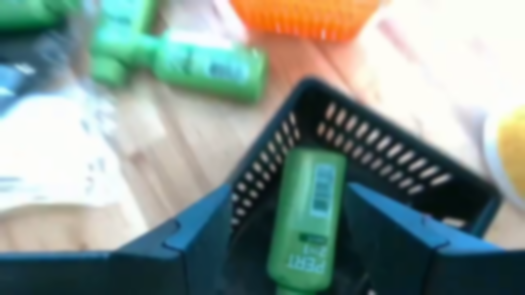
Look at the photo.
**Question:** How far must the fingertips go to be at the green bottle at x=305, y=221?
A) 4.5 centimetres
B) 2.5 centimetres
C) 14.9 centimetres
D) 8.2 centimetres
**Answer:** A) 4.5 centimetres

